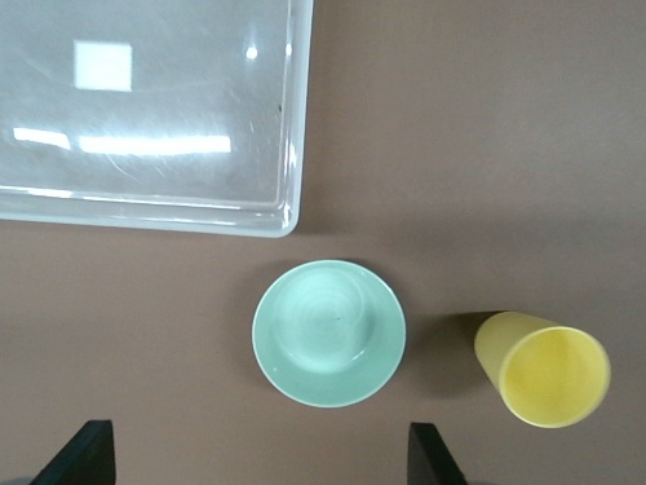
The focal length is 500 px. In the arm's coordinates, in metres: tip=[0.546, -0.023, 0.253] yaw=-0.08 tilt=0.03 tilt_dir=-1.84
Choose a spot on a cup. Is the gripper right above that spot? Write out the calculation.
Cup: pixel (548, 367)
Spot straight below the gripper: (282, 300)
Gap right in the image ≈ 0.204 m
Gap up in the image ≈ -0.048 m
Image right, in the arm's axes = (cos(yaw), sin(yaw)) = (cos(-0.08), sin(-0.08)) = (0.997, -0.080)
Image up, in the arm's axes = (-sin(yaw), cos(yaw)) = (0.080, 0.997)
Move = gap right × image right + gap up × image up = 0.204 × (0.997, -0.080) + (-0.048) × (0.080, 0.997) = (0.200, -0.064) m
New position = tip + move = (0.546, -0.023) + (0.200, -0.064) = (0.746, -0.087) m
Length of the move = √(0.200² + (-0.064)²) = 0.210 m
Lined up (within 0.02 m)? 0.210 ≥ 0.02, so no
